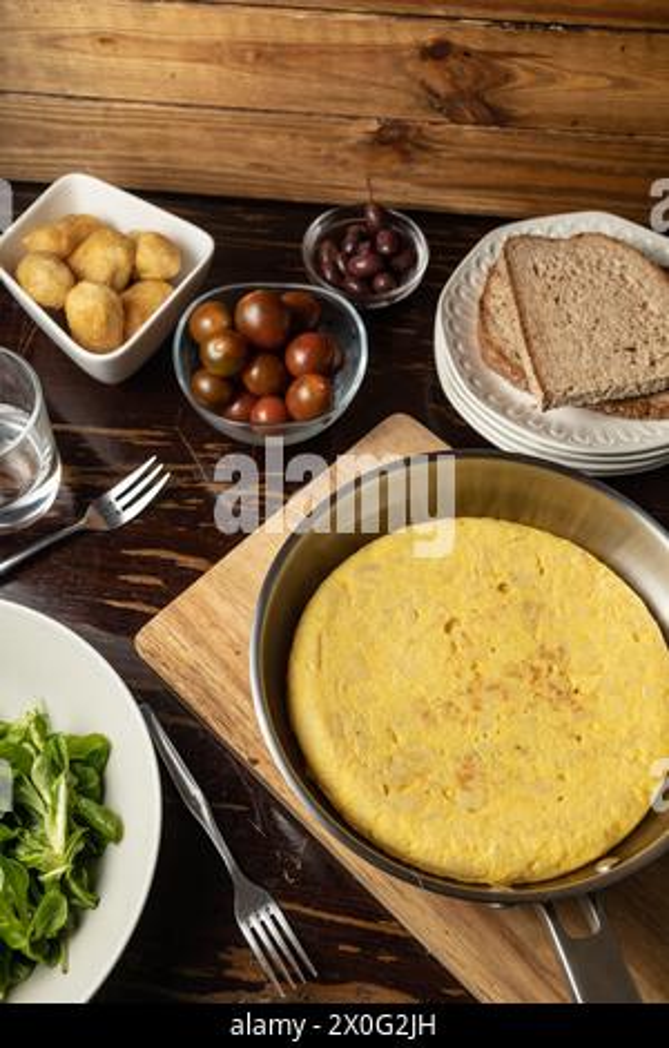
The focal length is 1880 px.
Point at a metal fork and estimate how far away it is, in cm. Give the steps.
Location: (246, 890)
Opposite edges: (141, 705), (295, 986)
Span in the image = √((295 − 141)² + (986 − 705)²) = 320 px
Physical span ≈ 17.5 cm
Distance from the camera = focal length × physical span ÷ span in the image = 1880 × 17.5 ÷ 320 = 102.8 cm
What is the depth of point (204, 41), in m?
1.200
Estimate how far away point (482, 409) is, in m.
1.166
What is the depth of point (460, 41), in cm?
118.5
